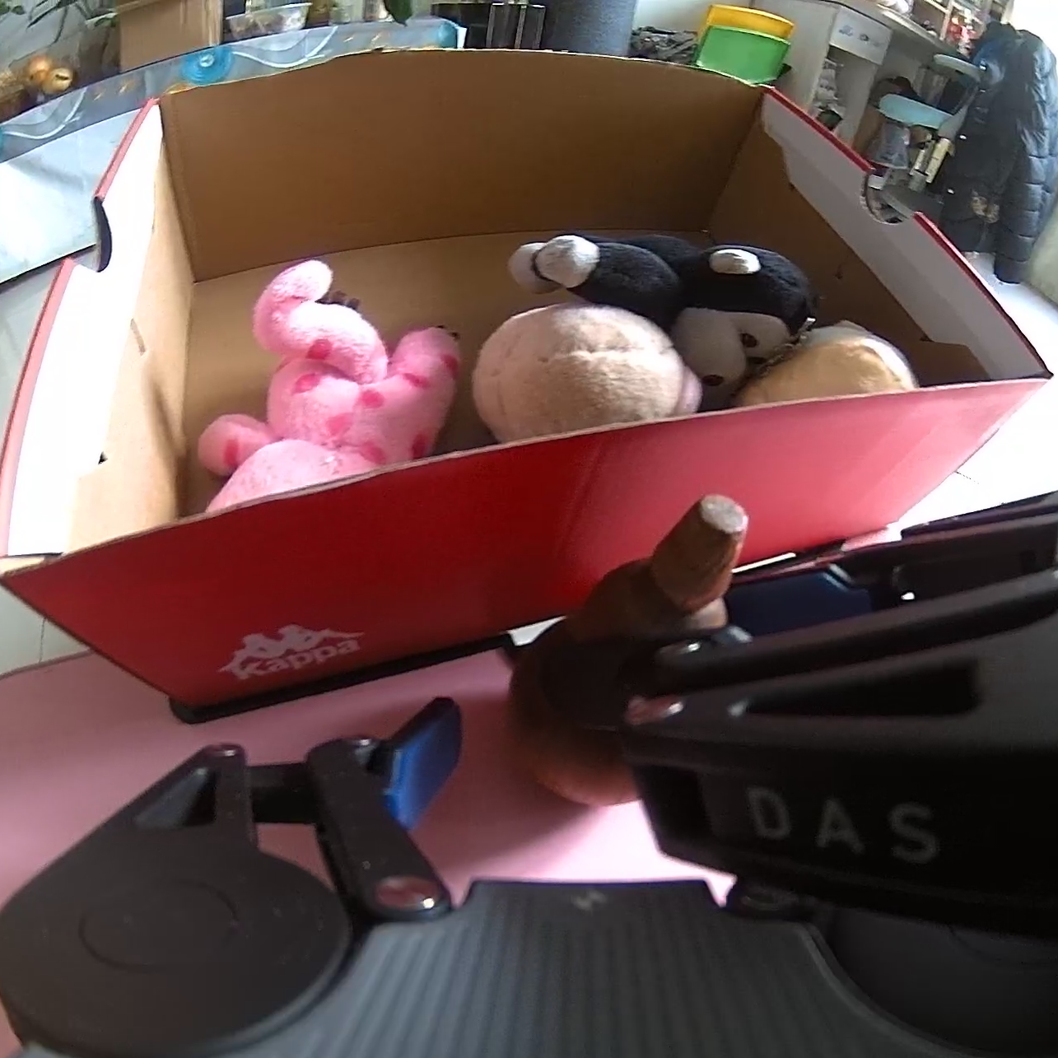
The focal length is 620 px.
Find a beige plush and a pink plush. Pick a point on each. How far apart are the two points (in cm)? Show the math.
Beige plush: pixel (583, 370), depth: about 17.7 cm
Pink plush: pixel (344, 388), depth: about 19.2 cm
Difference in the image plane: about 8.2 cm
Depth difference = 19.2 - 17.7 = 1.5 cm
Distance = sqrt(difference in the image plane^2 + depth difference^2) = sqrt(8.2^2 + 1.5^2) = 8.3 cm
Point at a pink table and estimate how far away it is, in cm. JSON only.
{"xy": [81, 781], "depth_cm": 14.7}
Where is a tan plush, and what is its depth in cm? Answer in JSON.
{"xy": [830, 362], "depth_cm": 19.4}
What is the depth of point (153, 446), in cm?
17.0
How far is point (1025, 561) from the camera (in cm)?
9.4
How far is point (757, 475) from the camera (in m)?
0.16
